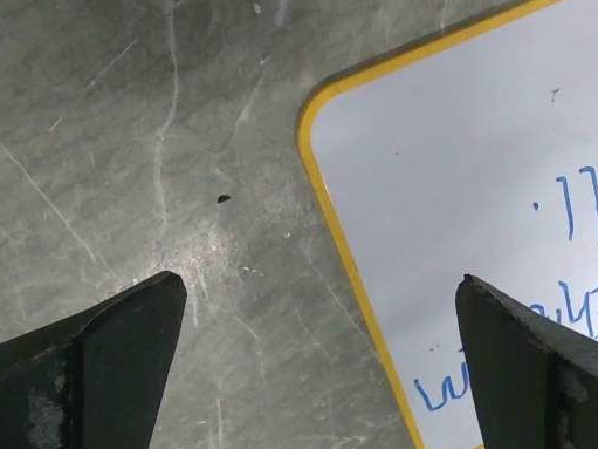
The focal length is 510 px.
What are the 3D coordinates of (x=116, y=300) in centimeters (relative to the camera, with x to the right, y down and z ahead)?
(-4.2, 1.7, 11.9)

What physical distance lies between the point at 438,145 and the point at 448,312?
0.339 feet

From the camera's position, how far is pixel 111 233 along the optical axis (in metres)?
0.234

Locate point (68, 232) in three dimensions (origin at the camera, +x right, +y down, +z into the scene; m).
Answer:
(-0.101, 0.004, 0.230)

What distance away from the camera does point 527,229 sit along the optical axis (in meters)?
0.287

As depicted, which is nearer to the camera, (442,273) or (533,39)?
(533,39)

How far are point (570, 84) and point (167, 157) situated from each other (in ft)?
0.688

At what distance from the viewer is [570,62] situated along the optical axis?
0.832 feet

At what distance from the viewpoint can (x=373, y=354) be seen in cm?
29.9

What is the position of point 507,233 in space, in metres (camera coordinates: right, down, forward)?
(0.121, 0.005, 0.285)

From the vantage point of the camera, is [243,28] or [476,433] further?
[476,433]

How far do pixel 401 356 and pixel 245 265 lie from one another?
11.6 centimetres

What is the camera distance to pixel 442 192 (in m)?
0.265

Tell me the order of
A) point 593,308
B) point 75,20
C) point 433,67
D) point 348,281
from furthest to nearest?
point 593,308 → point 348,281 → point 433,67 → point 75,20

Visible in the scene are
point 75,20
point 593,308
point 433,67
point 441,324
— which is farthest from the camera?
point 593,308

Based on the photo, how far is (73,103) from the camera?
0.210 meters

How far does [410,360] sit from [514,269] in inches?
3.31

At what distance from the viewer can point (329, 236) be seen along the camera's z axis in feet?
0.857

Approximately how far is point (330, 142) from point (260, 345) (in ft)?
0.380

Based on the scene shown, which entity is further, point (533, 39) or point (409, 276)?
point (409, 276)

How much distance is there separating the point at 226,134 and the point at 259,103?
0.020m

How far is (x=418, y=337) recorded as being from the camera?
0.298 m

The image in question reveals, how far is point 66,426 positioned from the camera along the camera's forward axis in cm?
8.9
